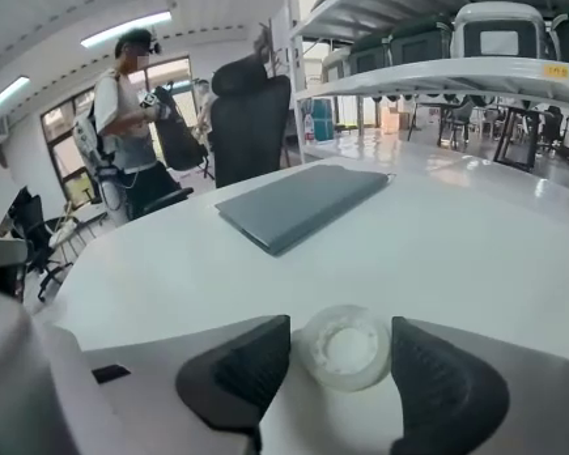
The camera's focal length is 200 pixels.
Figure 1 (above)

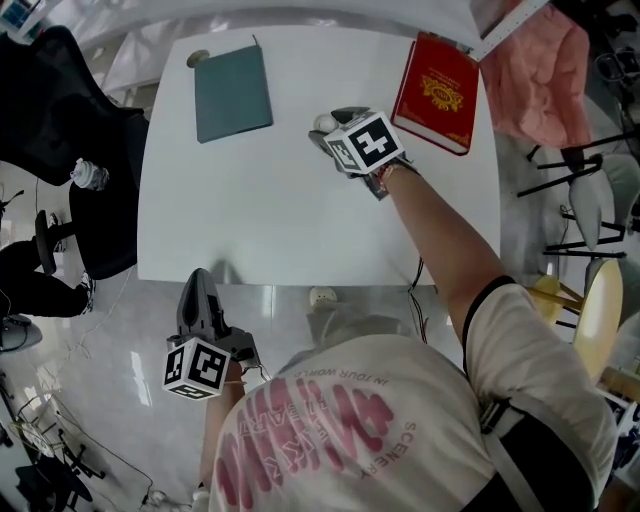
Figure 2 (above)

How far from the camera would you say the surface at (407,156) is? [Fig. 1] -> roughly 91.5 cm
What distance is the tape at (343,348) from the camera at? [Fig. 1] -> roughly 9.8 cm
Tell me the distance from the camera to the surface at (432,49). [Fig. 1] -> roughly 43.8 cm
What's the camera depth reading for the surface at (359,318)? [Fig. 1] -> roughly 9.9 cm
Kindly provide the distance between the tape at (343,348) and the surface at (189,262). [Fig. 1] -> roughly 18.8 cm
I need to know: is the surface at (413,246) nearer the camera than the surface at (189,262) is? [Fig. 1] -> yes
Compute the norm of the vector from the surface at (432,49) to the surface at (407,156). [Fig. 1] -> roughly 57.6 cm
